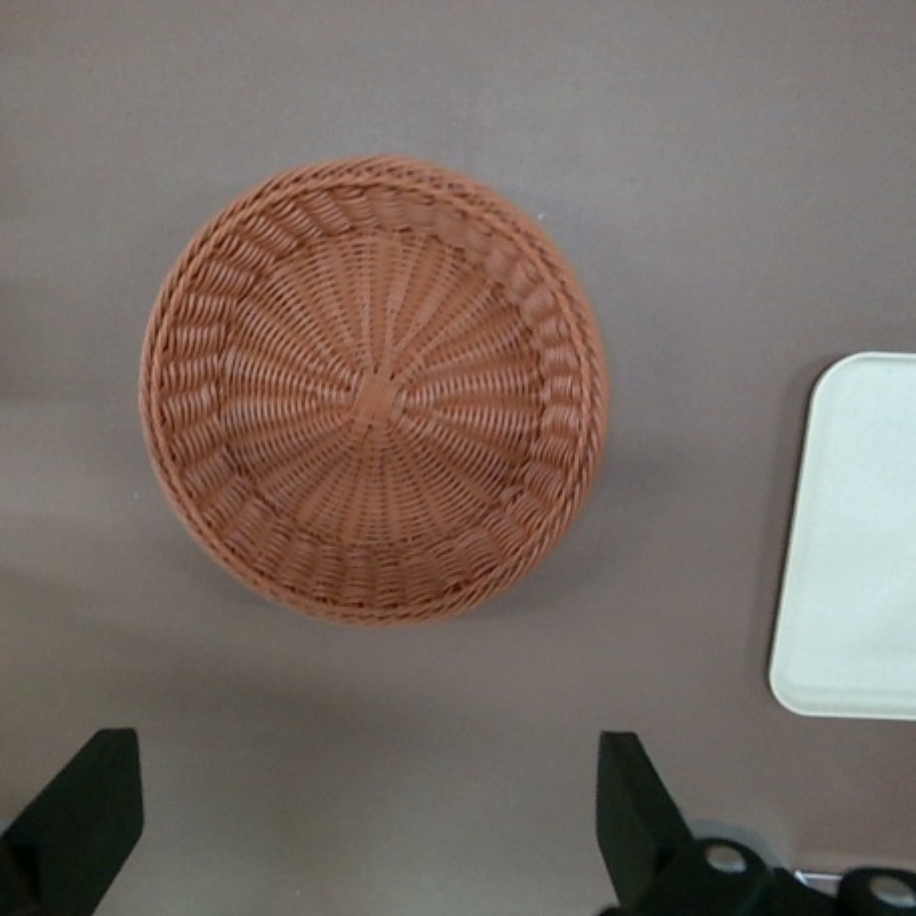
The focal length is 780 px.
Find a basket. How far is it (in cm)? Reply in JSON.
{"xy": [376, 370], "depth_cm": 52.2}
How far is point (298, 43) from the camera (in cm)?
48.5
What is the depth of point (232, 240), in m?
0.470
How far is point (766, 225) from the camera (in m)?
0.499
